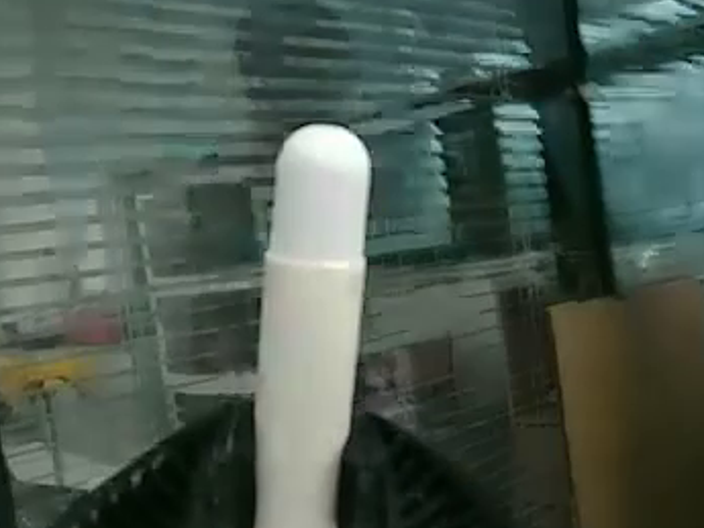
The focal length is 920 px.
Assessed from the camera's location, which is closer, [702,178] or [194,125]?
[194,125]

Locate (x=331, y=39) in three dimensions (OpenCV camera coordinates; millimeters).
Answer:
(-23, -254, 1052)

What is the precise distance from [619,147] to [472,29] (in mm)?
371

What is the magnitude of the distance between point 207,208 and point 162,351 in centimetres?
15.1

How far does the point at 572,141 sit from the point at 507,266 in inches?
9.97

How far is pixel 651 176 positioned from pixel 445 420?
633 mm

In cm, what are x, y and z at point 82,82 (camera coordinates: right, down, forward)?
(-24.2, -16.3, 82.9)

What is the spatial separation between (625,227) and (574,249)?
0.489ft

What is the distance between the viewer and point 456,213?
1.180m

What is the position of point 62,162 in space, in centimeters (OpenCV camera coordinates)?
(-25.5, -9.0, 81.1)

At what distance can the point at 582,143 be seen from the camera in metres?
1.389

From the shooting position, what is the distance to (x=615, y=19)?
1480mm

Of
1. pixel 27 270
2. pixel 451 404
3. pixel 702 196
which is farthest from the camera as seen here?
pixel 702 196

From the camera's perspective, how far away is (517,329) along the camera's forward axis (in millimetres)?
1245

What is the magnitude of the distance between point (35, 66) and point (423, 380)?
57.8cm

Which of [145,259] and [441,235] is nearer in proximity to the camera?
[145,259]

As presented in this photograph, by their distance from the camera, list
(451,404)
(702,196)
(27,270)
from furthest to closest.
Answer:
(702,196), (451,404), (27,270)

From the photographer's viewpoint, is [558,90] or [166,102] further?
[558,90]

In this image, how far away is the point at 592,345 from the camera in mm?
1314

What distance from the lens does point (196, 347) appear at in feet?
3.003

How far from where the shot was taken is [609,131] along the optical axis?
144.3cm

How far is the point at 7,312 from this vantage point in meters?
0.769

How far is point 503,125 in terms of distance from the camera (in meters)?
1.259
